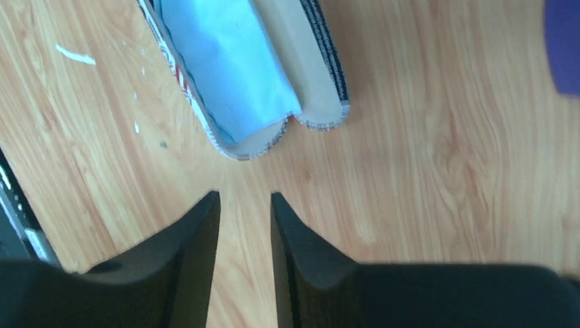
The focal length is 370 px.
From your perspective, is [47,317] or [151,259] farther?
[151,259]

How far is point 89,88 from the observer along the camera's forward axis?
0.28m

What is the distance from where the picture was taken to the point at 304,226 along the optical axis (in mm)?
105

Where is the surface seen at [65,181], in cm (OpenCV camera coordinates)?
(-20.1, 1.6, 31.4)

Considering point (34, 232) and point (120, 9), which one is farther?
point (34, 232)

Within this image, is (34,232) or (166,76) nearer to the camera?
(166,76)

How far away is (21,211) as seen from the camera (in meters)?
0.33

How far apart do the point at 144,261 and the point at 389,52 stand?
0.714 ft

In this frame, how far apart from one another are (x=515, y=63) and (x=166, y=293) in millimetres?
257

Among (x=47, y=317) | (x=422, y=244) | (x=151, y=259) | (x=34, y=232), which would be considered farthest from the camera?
(x=34, y=232)

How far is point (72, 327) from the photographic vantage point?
40 millimetres

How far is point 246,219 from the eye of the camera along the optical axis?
310 mm

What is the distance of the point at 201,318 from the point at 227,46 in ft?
0.59

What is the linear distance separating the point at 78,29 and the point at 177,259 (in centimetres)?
25.6

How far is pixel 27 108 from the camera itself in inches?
11.42

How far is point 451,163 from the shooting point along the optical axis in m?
0.27

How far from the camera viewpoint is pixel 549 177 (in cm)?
27.0

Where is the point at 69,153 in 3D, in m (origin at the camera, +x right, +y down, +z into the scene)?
(-0.190, -0.009, 0.303)

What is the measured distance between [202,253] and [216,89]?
16.0 cm

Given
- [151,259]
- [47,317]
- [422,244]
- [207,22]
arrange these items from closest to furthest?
1. [47,317]
2. [151,259]
3. [207,22]
4. [422,244]

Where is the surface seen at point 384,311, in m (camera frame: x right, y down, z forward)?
(0.008, 0.012, 0.033)

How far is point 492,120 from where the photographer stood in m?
0.26

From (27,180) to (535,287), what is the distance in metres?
0.39
